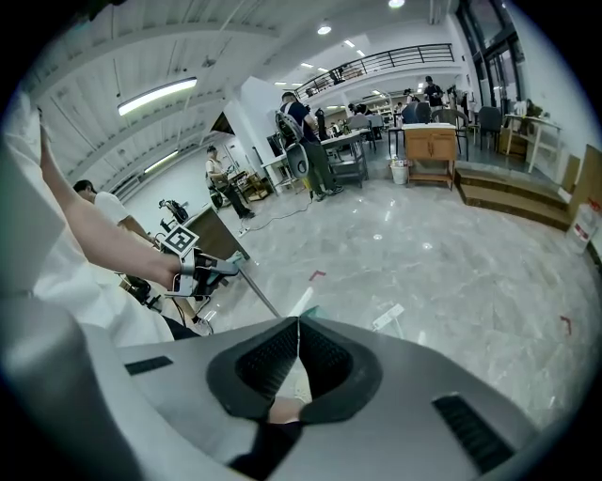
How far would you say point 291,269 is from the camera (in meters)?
1.268

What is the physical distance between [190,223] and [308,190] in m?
2.148

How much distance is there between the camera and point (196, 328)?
1056mm

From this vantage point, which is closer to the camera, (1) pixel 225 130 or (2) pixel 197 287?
(2) pixel 197 287

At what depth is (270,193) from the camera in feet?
11.640

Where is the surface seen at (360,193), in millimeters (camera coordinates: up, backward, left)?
(697, -1840, -837)

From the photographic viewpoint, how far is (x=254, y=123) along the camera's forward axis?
2483 mm

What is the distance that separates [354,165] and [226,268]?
2.386m

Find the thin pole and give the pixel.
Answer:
(258,290)

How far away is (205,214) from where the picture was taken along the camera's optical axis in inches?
47.40

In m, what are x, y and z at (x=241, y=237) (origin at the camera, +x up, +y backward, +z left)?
(0.105, -2.214, 0.975)

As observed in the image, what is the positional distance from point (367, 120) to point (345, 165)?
1149 mm

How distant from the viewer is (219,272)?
1.035 feet

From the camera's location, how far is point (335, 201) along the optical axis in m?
1.919

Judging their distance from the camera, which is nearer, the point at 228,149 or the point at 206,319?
the point at 206,319

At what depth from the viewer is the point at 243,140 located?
2.917 meters

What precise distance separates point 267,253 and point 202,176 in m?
4.147

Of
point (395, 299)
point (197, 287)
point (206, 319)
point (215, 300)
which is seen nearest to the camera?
point (197, 287)
